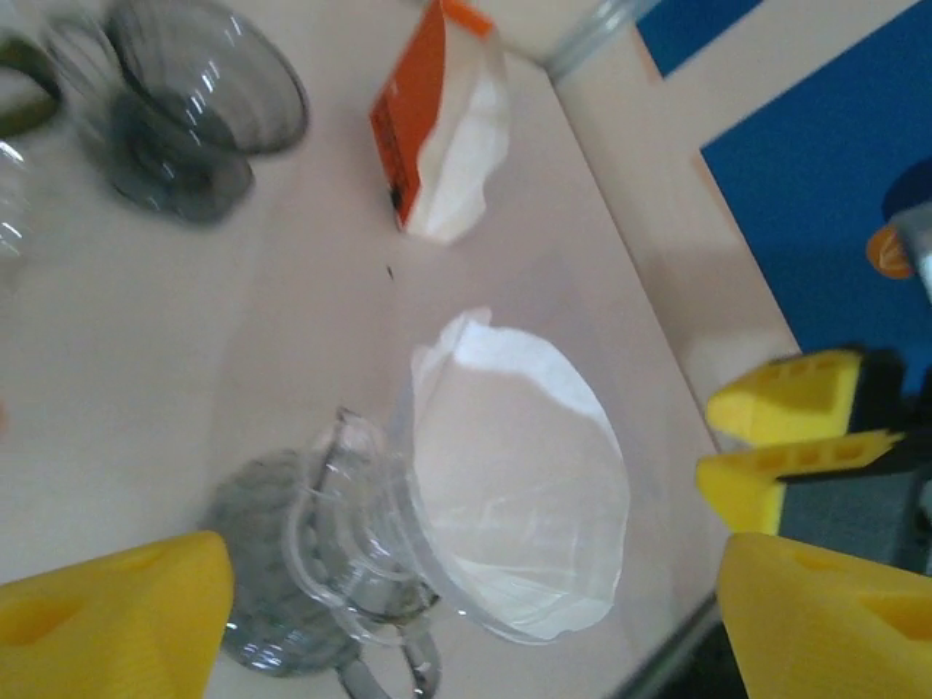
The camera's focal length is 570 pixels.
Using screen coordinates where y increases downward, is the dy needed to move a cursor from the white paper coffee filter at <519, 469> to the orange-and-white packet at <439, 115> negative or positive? negative
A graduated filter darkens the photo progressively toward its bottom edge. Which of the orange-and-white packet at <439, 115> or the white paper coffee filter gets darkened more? the white paper coffee filter
